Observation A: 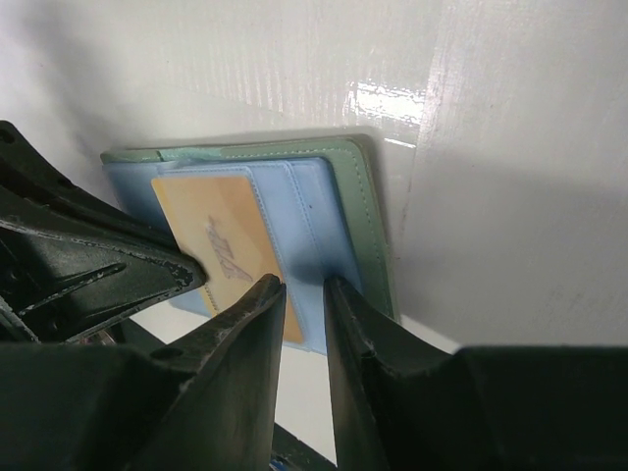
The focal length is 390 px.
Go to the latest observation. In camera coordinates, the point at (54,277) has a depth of 16.2 centimeters.
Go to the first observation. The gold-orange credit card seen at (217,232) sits 15.7 centimeters from the camera.
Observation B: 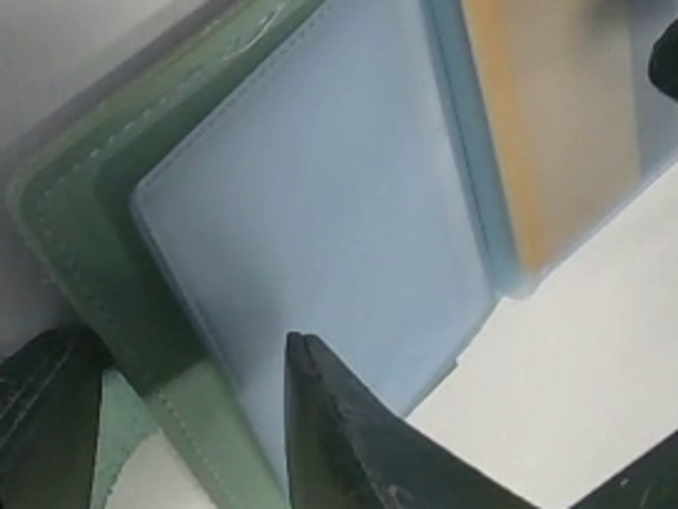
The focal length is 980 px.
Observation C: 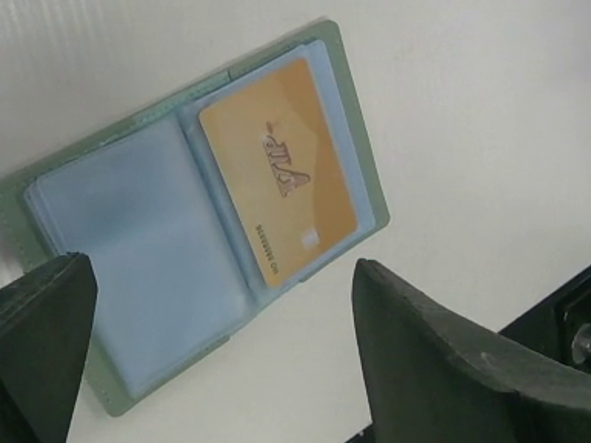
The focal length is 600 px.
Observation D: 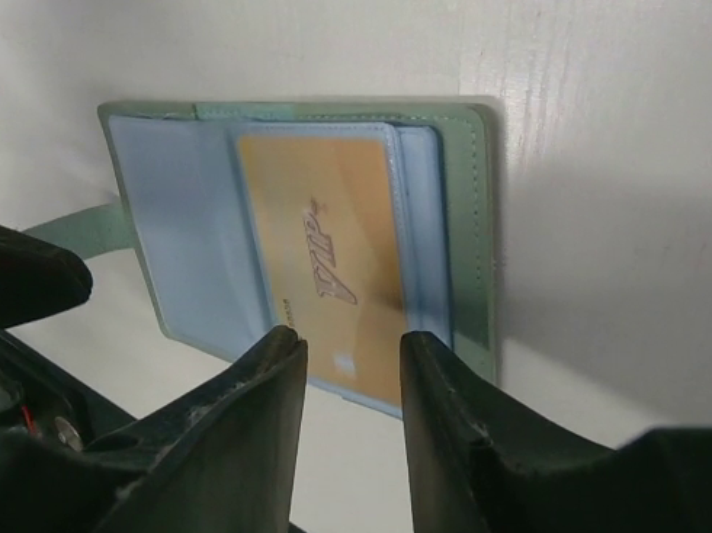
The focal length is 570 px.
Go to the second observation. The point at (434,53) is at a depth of 16.3 centimeters.
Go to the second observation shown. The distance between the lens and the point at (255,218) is 15.0 centimeters.
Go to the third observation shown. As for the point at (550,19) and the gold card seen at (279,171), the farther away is the point at (550,19).
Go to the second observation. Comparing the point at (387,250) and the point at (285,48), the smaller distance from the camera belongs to the point at (285,48).
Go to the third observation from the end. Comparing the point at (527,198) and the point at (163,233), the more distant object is the point at (527,198).
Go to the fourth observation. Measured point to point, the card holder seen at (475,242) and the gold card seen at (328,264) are 4.9 centimeters apart.
